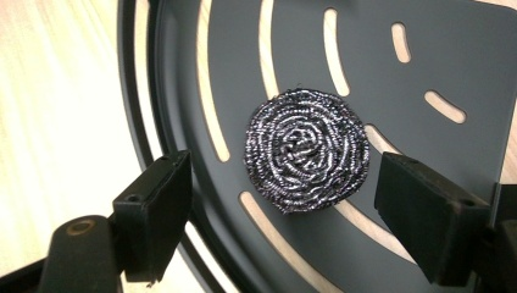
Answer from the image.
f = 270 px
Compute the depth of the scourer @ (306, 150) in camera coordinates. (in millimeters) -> 117 millimeters
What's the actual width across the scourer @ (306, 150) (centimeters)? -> 5.6 centimeters
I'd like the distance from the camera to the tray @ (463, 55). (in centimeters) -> 15.5 centimeters
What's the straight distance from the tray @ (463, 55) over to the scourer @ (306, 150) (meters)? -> 0.121 meters
